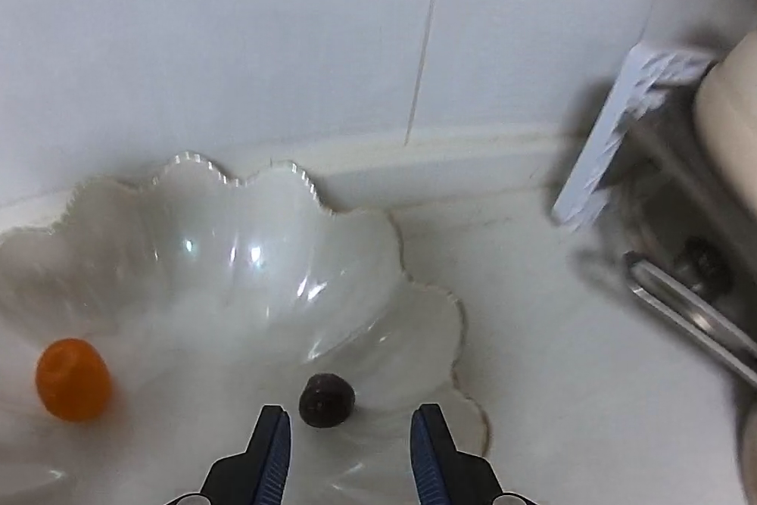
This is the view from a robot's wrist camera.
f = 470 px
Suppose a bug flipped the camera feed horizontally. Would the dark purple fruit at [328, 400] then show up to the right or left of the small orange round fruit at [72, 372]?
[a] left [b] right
a
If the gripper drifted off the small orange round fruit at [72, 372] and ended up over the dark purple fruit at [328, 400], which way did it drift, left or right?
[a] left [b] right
b
